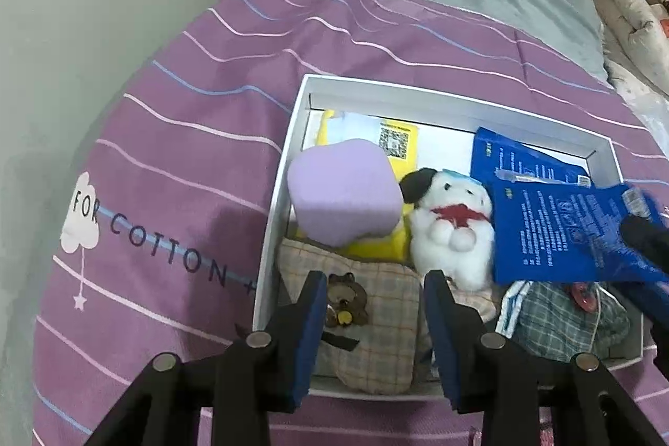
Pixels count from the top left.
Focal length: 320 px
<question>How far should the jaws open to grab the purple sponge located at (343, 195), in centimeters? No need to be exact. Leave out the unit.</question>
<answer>6</answer>
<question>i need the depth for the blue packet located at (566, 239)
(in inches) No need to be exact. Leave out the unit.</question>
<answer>7</answer>
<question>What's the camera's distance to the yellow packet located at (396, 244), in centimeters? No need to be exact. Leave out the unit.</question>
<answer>19</answer>
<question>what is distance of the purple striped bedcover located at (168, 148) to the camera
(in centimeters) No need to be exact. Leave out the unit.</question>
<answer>18</answer>
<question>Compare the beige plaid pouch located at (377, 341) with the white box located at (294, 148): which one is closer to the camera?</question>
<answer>beige plaid pouch</answer>
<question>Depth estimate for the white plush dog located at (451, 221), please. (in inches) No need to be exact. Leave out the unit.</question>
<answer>6</answer>
